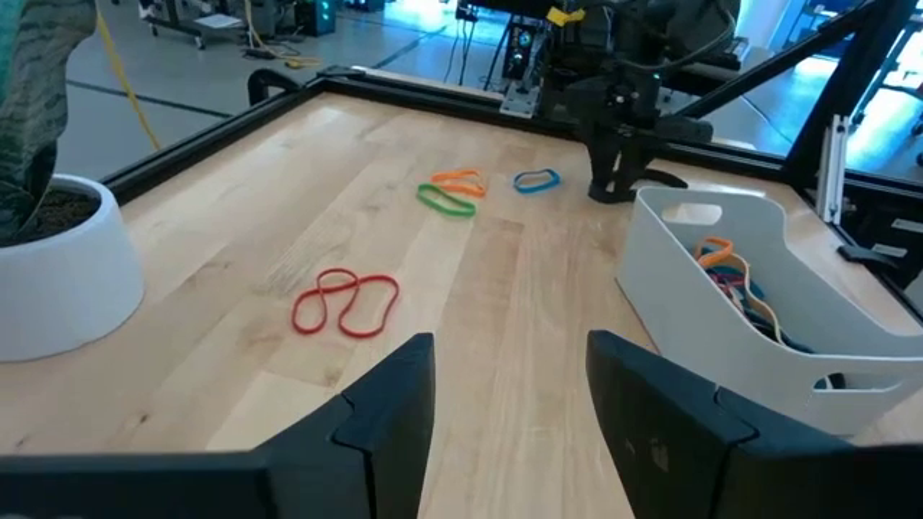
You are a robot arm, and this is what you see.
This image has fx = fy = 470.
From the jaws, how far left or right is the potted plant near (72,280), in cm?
left: 23.0
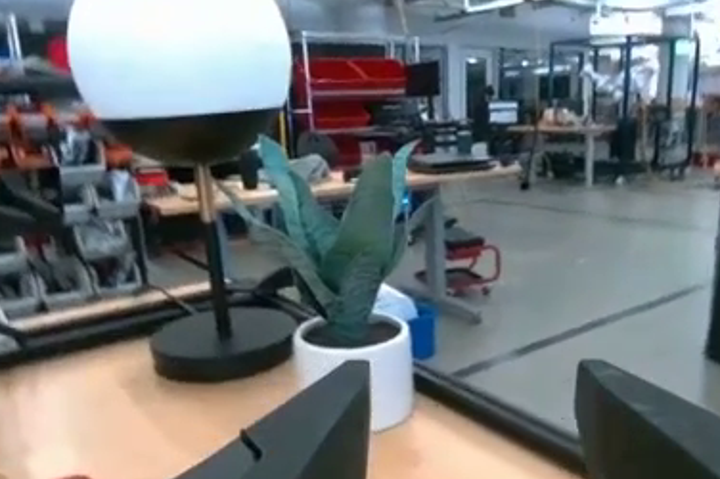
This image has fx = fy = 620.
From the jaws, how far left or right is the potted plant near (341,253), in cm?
left: 6.3
